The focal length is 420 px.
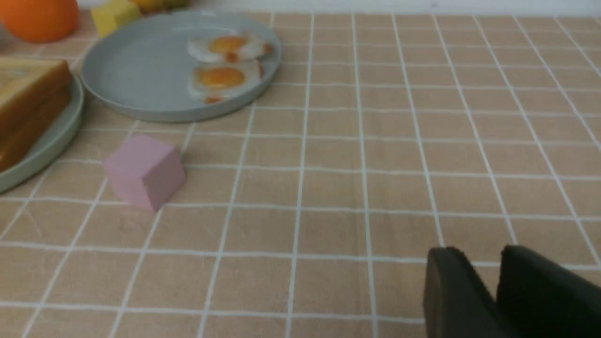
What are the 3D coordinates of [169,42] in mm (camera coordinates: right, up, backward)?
(-151, 144, -459)

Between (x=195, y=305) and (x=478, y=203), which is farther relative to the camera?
(x=478, y=203)

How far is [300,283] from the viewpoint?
0.256m

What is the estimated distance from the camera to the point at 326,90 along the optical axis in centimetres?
40.1

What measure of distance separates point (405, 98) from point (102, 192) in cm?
26.6

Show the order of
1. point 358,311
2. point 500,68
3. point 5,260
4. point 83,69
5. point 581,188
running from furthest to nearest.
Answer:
point 500,68
point 83,69
point 581,188
point 5,260
point 358,311

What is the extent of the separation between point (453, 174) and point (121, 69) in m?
0.325

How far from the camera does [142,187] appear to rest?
27.9cm

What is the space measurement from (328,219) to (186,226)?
0.096 meters

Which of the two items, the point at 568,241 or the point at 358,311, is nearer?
the point at 358,311

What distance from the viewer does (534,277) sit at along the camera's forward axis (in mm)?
92

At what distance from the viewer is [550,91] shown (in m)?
0.397

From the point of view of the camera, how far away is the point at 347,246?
27.5 cm

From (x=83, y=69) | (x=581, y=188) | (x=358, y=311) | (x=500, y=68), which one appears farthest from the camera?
(x=500, y=68)

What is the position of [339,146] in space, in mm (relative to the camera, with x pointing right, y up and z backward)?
(24, 25, -345)

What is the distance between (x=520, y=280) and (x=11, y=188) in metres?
0.343

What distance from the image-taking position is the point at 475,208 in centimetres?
29.6

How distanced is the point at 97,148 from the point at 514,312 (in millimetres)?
330

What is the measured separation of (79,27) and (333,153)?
35.8cm

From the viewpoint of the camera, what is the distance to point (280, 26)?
49.7 cm

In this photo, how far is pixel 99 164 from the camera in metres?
0.330

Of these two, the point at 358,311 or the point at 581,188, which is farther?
the point at 581,188

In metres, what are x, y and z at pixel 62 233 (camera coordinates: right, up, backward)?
(-0.164, -0.038, -0.284)
